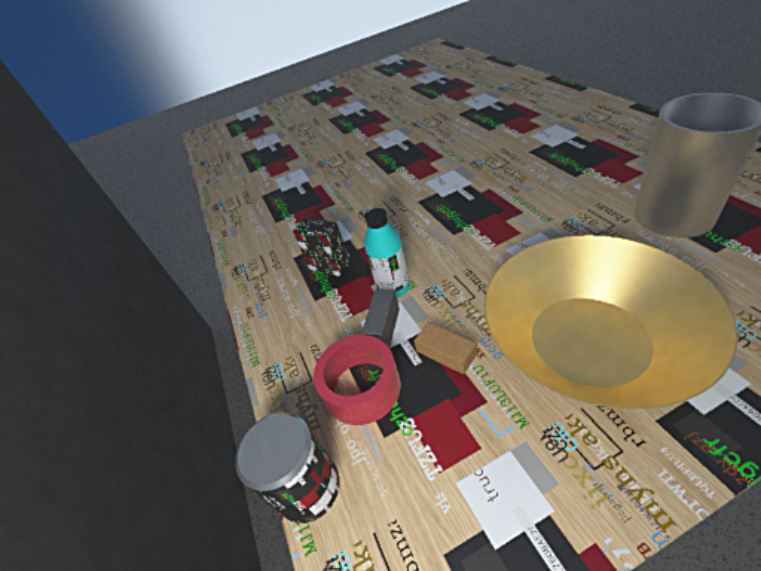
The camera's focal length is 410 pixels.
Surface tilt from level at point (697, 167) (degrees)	89 degrees
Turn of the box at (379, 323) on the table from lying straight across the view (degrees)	77 degrees
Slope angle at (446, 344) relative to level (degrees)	1 degree
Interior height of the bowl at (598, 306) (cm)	6.2cm
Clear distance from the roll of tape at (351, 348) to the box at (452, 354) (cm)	3.8cm
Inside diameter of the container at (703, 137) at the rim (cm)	10.4cm
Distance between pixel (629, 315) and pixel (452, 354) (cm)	23.6cm
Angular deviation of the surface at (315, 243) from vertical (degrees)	1 degree
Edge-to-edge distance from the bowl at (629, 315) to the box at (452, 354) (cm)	3.5cm
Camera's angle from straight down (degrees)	46 degrees
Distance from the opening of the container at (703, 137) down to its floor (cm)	16.0cm
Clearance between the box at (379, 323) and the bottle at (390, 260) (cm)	2.0cm
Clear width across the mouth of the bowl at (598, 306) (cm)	25.3cm
